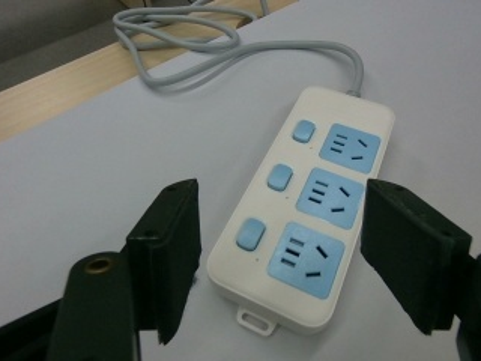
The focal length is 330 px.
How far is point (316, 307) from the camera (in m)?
0.16
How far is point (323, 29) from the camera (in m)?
0.35
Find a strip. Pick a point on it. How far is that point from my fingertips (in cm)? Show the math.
Where the fingertips would meet: pixel (283, 202), depth ≈ 11.4 cm
Strip: pixel (313, 218), depth ≈ 19.0 cm
Forward = object depth − fingertip depth = 19.0 − 11.4 = 7.6 cm
Right of the fingertips ≈ 2.4 cm
Down from the fingertips ≈ 1.5 cm
Distance = √(forward² + right² + down²) = √(7.6² + 2.4² + 1.5²) = 8.1 cm
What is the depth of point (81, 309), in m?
0.06
